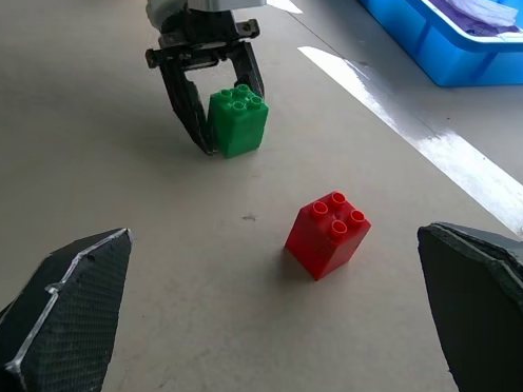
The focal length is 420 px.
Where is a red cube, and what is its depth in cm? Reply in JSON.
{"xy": [329, 230], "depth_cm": 21.6}
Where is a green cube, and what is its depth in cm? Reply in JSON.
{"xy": [238, 114], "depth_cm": 26.6}
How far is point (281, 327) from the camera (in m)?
0.212
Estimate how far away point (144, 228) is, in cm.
24.0
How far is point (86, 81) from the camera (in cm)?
31.9
